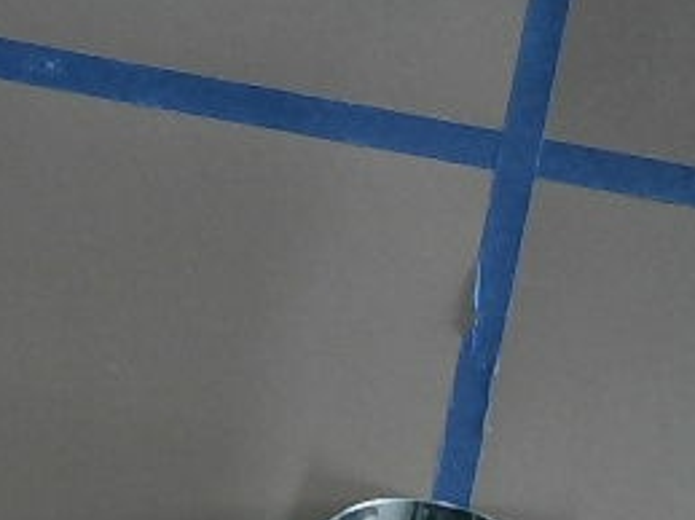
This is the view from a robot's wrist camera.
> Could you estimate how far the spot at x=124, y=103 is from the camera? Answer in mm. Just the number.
313
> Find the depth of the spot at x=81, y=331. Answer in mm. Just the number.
312
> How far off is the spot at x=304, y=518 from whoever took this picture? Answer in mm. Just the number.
308
